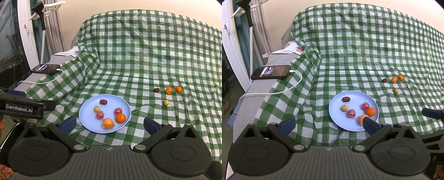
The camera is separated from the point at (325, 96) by 45.8 centimetres.
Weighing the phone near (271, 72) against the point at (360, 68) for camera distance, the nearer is the phone near (271, 72).
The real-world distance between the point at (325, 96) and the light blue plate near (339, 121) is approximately 14.4 centimetres.
